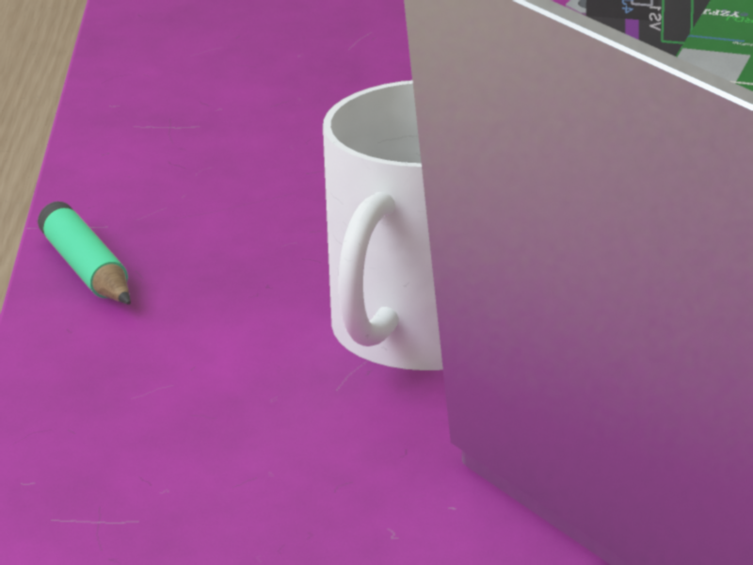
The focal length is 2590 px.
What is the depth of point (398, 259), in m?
1.046
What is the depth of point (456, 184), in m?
0.923
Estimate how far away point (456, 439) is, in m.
0.995
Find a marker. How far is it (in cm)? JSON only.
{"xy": [84, 251], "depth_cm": 113.6}
